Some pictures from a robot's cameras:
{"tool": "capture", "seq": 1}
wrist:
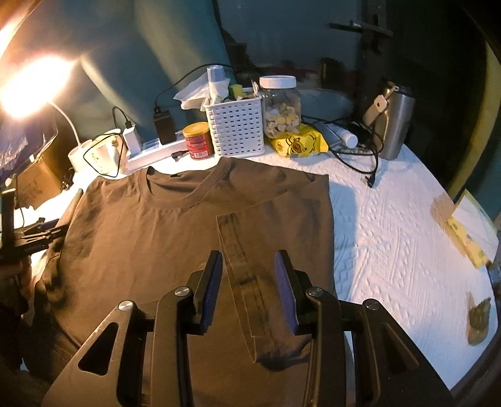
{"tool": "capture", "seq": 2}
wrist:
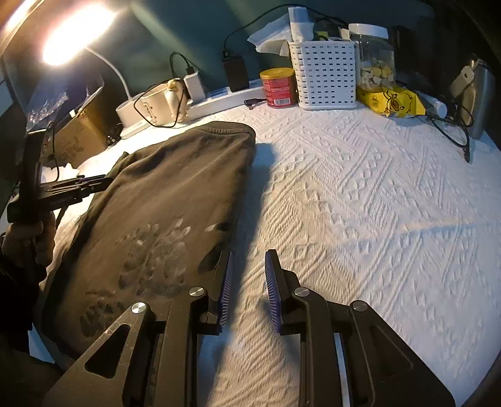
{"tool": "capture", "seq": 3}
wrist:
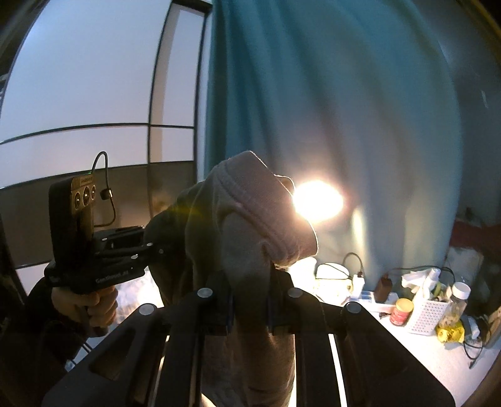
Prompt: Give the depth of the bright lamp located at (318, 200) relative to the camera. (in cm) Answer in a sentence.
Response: The bright lamp located at (318, 200) sits 44.4 centimetres from the camera.

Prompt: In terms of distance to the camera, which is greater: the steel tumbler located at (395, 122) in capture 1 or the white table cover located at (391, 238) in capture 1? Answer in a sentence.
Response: Between the white table cover located at (391, 238) in capture 1 and the steel tumbler located at (395, 122) in capture 1, the one that lies farther from the camera is the steel tumbler.

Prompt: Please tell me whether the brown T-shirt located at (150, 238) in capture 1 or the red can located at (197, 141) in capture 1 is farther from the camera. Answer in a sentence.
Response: Seen from the camera, of the brown T-shirt located at (150, 238) in capture 1 and the red can located at (197, 141) in capture 1 the further one is the red can.

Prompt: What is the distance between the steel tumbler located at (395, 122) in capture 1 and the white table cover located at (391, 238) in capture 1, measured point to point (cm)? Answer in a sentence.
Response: Going straight from the steel tumbler located at (395, 122) in capture 1 to the white table cover located at (391, 238) in capture 1 covers 22.7 centimetres.

